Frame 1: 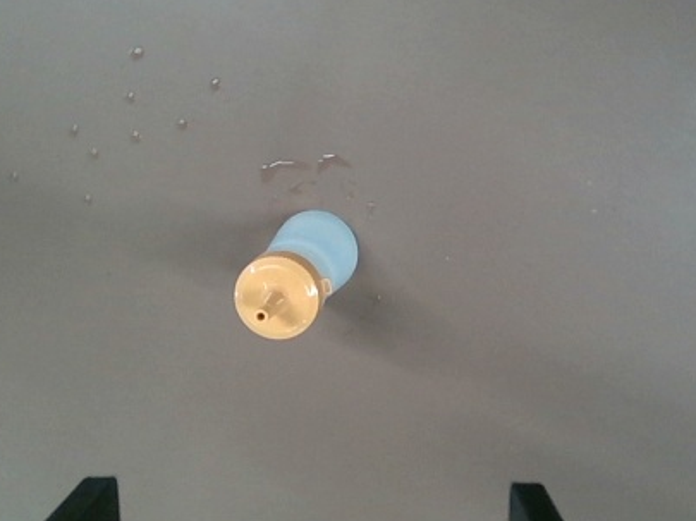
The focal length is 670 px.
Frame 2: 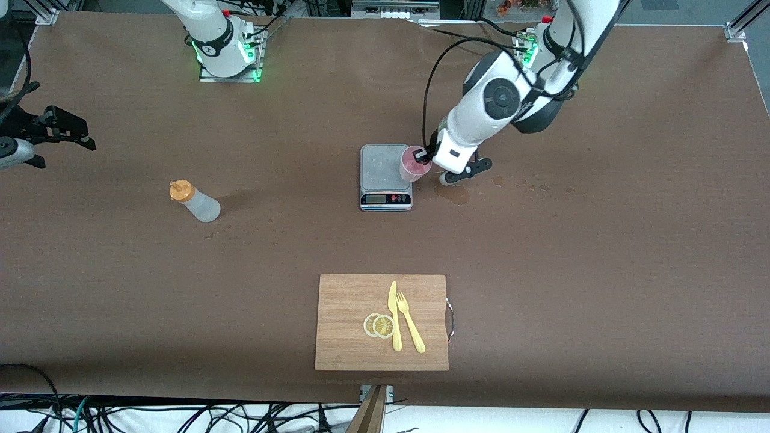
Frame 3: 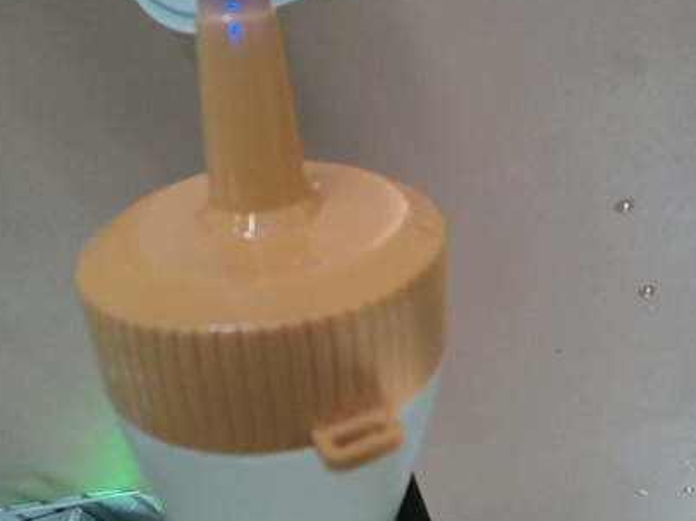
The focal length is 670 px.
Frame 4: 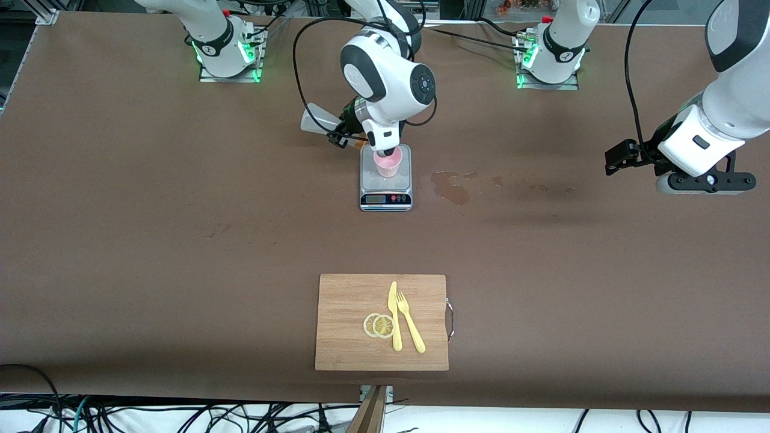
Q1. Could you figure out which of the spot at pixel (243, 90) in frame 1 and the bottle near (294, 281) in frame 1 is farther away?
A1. the spot at pixel (243, 90) in frame 1

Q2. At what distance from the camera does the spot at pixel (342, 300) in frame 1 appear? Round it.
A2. 22 inches

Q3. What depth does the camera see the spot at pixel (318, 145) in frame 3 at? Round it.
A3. 12 inches

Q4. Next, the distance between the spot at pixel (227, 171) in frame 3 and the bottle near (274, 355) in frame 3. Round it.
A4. 3 inches

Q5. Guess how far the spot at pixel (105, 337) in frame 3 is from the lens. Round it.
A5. 3 inches

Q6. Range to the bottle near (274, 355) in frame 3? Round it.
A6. 3 inches

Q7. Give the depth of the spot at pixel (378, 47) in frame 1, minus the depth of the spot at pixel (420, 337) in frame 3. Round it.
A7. 7 inches

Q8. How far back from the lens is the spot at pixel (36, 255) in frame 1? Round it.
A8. 23 inches

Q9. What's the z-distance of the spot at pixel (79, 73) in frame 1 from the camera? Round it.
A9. 22 inches

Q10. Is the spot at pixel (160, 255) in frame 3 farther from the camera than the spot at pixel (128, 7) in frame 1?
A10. no

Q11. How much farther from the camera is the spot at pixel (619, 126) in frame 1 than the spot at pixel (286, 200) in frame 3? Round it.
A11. 15 inches

